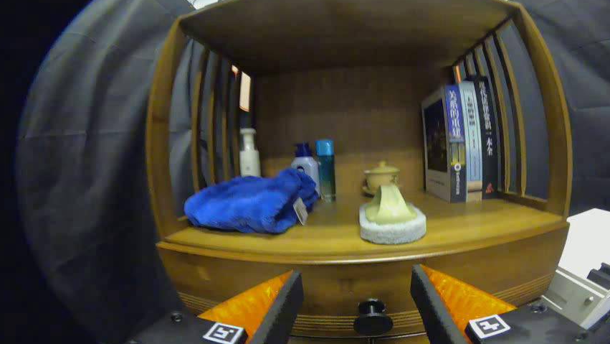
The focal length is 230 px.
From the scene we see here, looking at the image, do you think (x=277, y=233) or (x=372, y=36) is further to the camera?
(x=372, y=36)

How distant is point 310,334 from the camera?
0.739 ft

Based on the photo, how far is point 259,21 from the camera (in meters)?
0.338

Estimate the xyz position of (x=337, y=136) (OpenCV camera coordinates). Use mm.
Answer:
(82, -106, 604)

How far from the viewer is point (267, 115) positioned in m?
0.642

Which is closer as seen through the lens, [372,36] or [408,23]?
[408,23]

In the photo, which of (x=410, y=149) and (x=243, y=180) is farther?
(x=410, y=149)

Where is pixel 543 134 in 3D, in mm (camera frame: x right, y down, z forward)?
(374, -77, 224)

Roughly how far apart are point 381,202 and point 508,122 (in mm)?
313

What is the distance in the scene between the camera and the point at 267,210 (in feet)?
0.948

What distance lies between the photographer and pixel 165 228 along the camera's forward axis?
0.966 feet

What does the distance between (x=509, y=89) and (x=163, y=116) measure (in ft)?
1.891

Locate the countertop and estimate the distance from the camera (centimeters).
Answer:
(463, 223), 25.3 centimeters

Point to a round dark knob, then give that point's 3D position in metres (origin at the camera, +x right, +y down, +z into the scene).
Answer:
(372, 317), at (0.058, 0.167, 0.184)

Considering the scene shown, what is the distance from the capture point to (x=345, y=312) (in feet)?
0.730

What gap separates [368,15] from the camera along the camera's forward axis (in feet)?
1.046

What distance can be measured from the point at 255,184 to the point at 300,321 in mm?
259

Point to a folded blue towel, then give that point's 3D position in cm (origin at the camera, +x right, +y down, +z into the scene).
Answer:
[251,201], at (-7.1, 4.3, 30.4)

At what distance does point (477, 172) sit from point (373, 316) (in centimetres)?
34.8

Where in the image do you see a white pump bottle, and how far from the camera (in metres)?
(248, 154), 0.538 metres

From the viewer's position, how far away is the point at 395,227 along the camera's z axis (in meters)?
0.229

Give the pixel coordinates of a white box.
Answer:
[606, 263]

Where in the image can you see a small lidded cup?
(381, 175)
